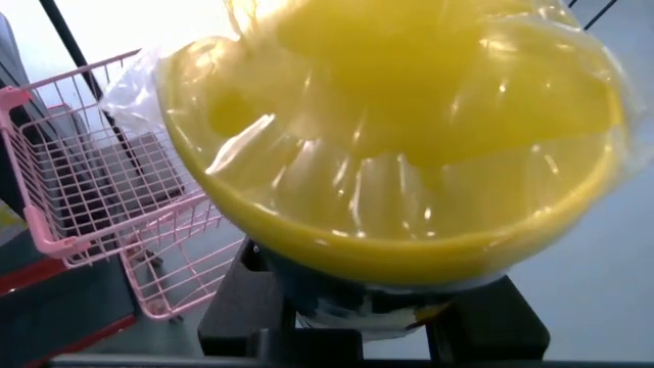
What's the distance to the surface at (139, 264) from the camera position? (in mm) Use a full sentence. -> From where the picture was taken, the surface at (139, 264) is about 1046 mm away.
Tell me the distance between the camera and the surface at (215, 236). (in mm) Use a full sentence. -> From where the picture was taken, the surface at (215, 236) is about 1224 mm away.
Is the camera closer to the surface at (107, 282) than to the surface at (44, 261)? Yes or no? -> no
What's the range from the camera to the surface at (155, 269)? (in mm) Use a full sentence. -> The surface at (155, 269) sits 1100 mm from the camera.
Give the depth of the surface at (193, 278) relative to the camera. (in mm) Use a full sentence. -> The surface at (193, 278) has a depth from the camera of 1107 mm.
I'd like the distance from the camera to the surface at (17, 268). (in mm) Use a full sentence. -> From the lens, the surface at (17, 268) is about 608 mm away.
